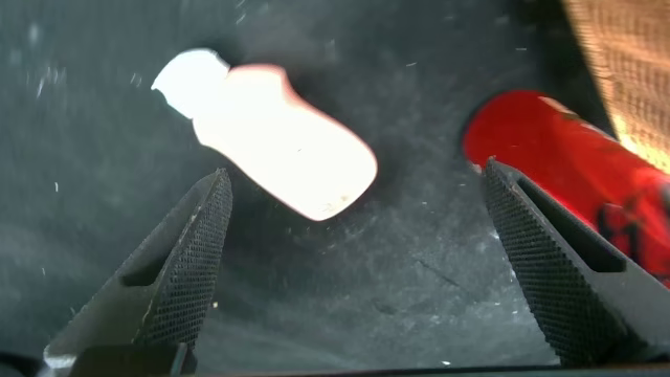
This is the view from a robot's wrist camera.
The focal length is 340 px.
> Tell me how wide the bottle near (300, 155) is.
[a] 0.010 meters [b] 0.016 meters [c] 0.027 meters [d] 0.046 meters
d
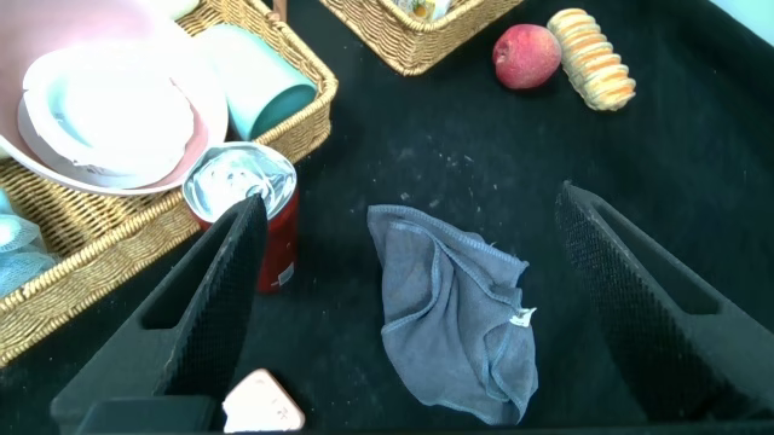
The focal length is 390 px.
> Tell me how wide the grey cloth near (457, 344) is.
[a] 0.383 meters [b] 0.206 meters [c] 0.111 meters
c
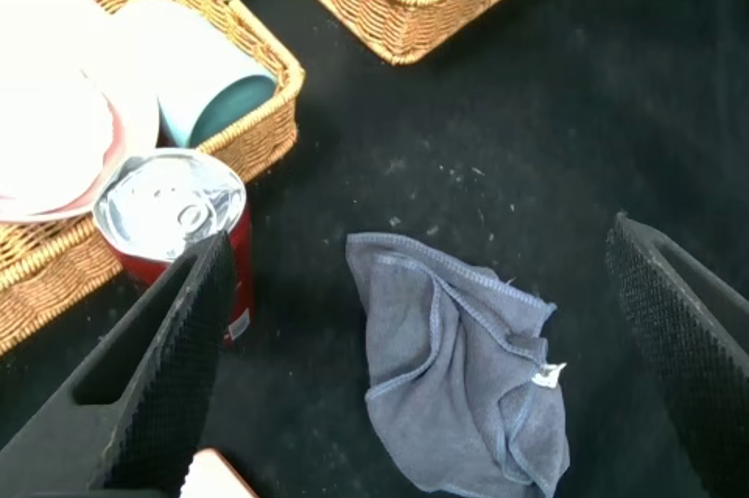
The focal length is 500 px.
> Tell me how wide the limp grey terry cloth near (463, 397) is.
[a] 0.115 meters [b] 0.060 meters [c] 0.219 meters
a
